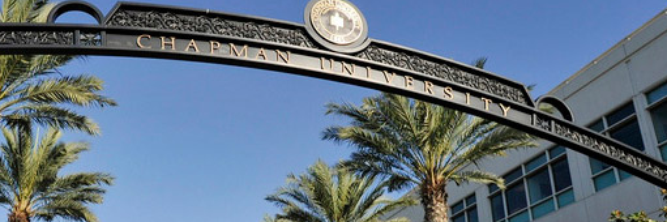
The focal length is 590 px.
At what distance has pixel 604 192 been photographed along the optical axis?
695 inches

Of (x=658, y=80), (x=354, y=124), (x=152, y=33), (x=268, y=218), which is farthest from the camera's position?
(x=268, y=218)

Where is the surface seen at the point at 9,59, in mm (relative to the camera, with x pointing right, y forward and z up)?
(-8491, 16573, 1358)

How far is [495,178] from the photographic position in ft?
63.7

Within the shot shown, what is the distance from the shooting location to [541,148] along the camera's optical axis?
69.9 feet

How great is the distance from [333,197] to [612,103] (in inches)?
442

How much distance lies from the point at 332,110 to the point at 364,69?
1405cm

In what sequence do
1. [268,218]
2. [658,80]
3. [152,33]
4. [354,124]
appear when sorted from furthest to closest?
[268,218] > [354,124] > [658,80] > [152,33]

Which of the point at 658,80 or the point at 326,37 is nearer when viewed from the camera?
the point at 326,37

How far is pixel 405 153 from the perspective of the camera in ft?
61.6

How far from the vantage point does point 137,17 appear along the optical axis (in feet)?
15.0

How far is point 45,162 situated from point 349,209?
449 inches

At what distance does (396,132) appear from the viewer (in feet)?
61.2

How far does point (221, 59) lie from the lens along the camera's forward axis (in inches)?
178

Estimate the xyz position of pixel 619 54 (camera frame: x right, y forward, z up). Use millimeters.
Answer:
(9020, 18007, 1796)

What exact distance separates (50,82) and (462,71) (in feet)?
50.2

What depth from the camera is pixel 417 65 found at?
5.14 metres

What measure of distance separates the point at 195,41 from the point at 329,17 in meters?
1.08

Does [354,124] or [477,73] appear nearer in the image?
[477,73]

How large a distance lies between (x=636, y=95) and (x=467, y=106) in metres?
14.4

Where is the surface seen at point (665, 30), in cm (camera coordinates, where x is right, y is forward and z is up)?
(954, 1631, 232)

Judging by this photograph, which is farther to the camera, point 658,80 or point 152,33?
point 658,80

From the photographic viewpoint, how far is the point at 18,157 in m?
22.3
